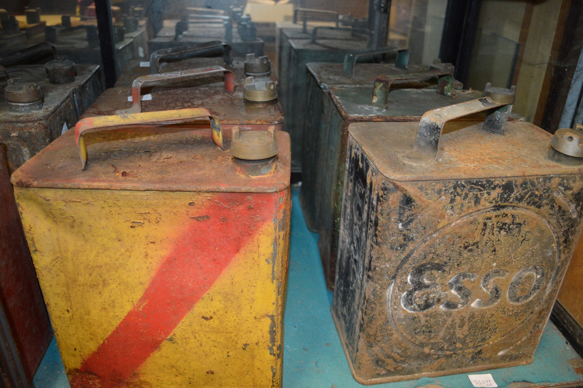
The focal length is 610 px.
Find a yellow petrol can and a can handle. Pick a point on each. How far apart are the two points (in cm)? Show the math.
Yellow petrol can: pixel (161, 251), depth ≈ 60.9 cm
Can handle: pixel (143, 121), depth ≈ 59.3 cm
Offset in the image plane ≈ 12.8 cm
Depth offset = 60.9 − 59.3 = 1.6 cm
Straight-line distance = √(offset in the image plane² + depth offset²) = √(12.8² + 1.6²) = 12.9 cm
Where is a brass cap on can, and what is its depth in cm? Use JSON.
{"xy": [253, 144], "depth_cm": 57.5}
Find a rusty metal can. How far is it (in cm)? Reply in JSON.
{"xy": [336, 140], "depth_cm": 85.5}
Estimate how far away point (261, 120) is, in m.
0.739
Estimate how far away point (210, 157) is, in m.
0.629
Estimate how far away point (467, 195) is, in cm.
63.4
